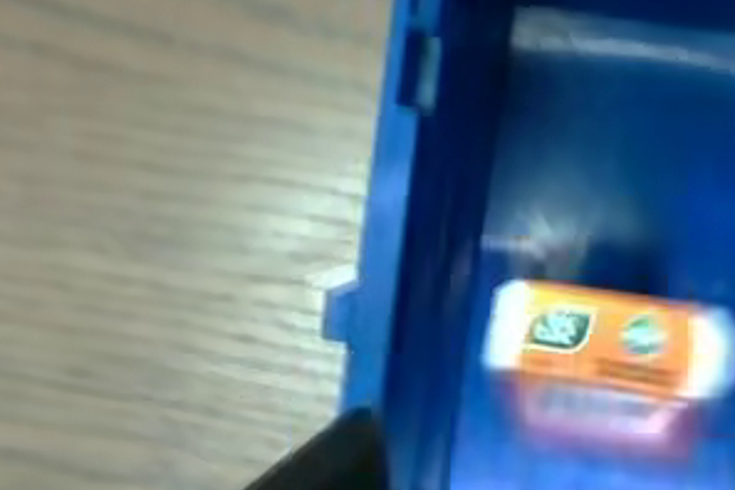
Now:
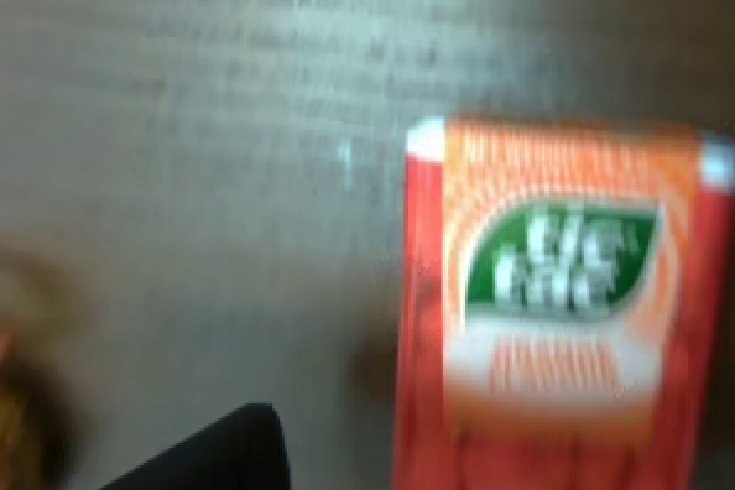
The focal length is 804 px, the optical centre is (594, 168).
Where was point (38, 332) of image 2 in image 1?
out of view
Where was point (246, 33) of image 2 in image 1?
out of view
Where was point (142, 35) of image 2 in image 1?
out of view
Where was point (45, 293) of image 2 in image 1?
out of view
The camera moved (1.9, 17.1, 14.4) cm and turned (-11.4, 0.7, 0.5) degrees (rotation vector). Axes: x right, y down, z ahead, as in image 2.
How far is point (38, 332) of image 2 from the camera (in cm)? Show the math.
In image 1: out of view, so can't triangulate
Depth ≈ 11.3 cm
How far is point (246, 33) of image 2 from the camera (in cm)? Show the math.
In image 1: out of view, so can't triangulate
Depth ≈ 10.8 cm
